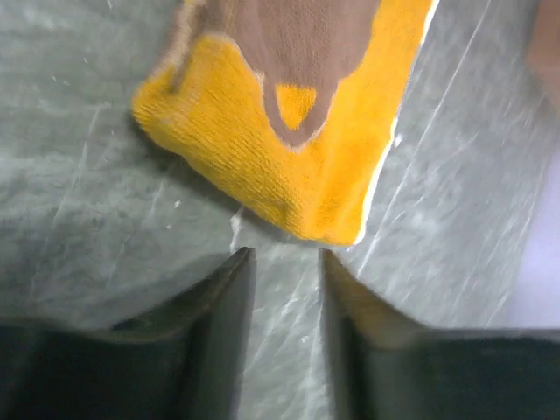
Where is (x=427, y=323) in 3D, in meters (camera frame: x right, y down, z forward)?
(0.143, 0.109, 0.355)

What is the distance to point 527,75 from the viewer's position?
1.341ft

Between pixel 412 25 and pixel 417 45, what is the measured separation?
13mm

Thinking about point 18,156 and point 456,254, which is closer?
point 18,156

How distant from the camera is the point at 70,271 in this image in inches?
4.99

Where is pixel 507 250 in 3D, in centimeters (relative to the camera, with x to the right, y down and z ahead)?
(31.7, 5.7, 50.6)

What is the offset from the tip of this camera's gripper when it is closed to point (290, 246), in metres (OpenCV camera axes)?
(0.004, 0.001, 0.049)

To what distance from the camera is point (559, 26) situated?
0.37 metres

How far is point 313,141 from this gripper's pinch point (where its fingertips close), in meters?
0.05

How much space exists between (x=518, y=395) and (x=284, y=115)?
12.9cm

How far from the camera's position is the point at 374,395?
55 millimetres

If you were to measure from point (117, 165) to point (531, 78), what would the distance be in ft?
1.55

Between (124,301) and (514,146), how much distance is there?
0.46 metres

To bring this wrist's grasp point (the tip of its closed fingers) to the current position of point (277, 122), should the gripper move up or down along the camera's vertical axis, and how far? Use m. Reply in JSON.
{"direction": "up", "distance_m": 0.051}

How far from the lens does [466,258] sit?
396 millimetres

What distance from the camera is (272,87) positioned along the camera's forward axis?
14.1 centimetres

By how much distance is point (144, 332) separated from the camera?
70mm

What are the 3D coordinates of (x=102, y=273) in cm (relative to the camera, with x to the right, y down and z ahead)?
(-6.1, 2.2, 13.4)

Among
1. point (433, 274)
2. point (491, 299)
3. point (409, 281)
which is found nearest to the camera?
point (409, 281)

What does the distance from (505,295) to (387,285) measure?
0.39m

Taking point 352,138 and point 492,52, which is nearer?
point 352,138

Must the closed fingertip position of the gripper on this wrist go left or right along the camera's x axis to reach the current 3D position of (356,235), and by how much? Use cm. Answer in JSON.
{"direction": "right", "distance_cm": 3.9}

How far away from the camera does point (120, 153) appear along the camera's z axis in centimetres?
13.0

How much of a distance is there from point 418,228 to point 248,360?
0.577 ft

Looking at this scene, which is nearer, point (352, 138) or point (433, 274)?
point (352, 138)

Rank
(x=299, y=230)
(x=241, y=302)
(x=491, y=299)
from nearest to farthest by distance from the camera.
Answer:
(x=241, y=302), (x=299, y=230), (x=491, y=299)

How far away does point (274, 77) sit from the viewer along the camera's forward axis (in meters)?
0.14
